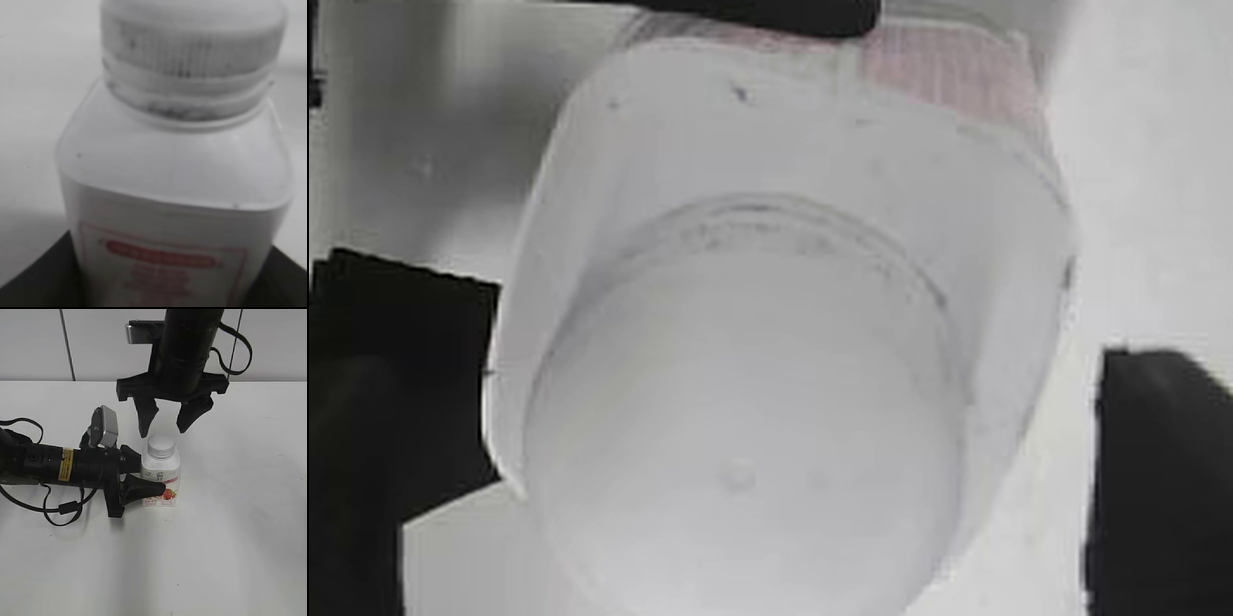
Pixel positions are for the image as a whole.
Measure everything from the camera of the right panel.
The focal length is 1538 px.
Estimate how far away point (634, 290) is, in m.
0.133
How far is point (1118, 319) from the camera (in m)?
0.256
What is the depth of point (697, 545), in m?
0.134
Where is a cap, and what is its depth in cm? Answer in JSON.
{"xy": [741, 463], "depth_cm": 13.2}
